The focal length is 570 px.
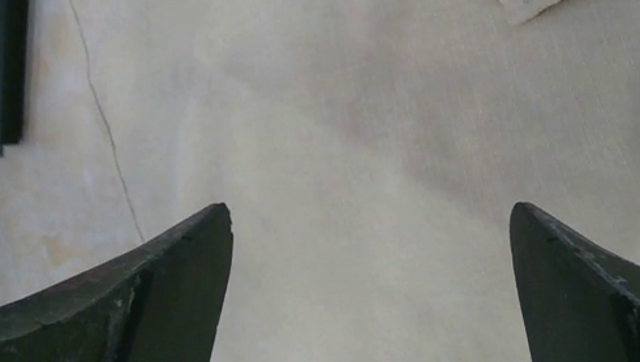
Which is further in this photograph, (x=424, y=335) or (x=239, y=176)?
(x=239, y=176)

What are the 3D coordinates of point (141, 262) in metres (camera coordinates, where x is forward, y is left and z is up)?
(0.105, 0.031, -0.014)

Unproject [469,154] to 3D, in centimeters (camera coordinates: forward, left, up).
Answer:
(27.3, -7.4, 1.3)

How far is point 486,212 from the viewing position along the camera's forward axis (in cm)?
27.1

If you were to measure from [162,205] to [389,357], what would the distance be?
19.4cm

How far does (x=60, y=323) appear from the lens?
0.078 m

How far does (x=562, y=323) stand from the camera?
0.105 metres

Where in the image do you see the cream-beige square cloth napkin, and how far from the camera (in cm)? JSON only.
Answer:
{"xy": [381, 81], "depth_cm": 29.7}

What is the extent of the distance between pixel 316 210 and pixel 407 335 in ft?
0.284

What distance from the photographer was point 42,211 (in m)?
0.504

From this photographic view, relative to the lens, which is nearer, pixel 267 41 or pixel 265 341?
pixel 267 41

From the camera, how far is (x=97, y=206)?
458 millimetres

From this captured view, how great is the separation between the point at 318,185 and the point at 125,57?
0.620 feet

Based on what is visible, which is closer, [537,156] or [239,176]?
[537,156]

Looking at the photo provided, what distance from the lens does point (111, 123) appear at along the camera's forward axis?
0.437 meters

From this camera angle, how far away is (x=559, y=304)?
0.106m

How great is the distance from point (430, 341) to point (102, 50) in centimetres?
31.6

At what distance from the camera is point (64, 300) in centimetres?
9.0
